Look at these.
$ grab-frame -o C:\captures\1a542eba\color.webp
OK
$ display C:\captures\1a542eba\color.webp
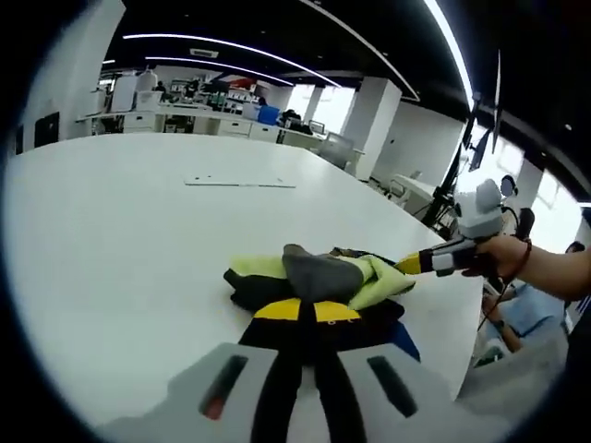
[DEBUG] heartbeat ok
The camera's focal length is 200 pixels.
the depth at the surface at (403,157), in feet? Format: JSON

{"estimate_ft": 13.7}

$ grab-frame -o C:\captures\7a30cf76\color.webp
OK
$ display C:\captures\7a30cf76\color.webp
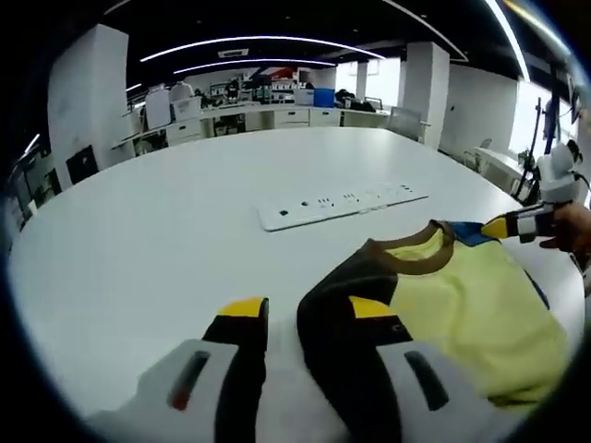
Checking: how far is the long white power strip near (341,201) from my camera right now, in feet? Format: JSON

{"estimate_ft": 0.9}

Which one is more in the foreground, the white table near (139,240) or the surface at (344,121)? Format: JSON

{"estimate": "white table near (139,240)"}

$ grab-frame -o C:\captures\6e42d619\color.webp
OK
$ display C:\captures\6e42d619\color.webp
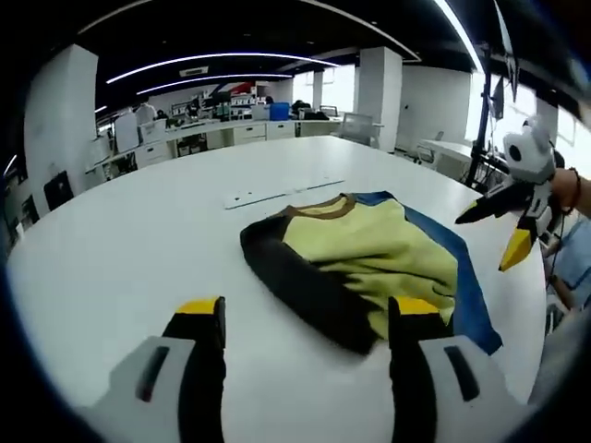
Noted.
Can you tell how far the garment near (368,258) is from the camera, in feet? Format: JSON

{"estimate_ft": 0.5}

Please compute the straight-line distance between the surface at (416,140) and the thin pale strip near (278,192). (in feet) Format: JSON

{"estimate_ft": 15.6}

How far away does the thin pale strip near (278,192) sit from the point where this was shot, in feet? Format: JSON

{"estimate_ft": 1.3}

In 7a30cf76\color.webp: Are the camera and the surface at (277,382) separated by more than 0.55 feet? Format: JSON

{"estimate": false}

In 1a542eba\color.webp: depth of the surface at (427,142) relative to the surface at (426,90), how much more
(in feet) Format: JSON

{"estimate_ft": 2.4}

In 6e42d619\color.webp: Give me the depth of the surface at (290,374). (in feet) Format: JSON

{"estimate_ft": 0.4}

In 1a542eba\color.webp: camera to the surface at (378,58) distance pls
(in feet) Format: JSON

{"estimate_ft": 8.7}

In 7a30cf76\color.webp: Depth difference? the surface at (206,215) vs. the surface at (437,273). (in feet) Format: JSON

{"estimate_ft": 0.3}

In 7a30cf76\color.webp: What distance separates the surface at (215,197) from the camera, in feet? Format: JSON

{"estimate_ft": 0.9}

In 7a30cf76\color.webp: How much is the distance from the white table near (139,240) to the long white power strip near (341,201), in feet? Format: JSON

{"estimate_ft": 1.0}

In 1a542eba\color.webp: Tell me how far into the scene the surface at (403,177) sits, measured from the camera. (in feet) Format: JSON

{"estimate_ft": 7.0}

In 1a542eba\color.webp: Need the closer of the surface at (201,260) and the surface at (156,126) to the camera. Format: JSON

{"estimate": "surface at (201,260)"}

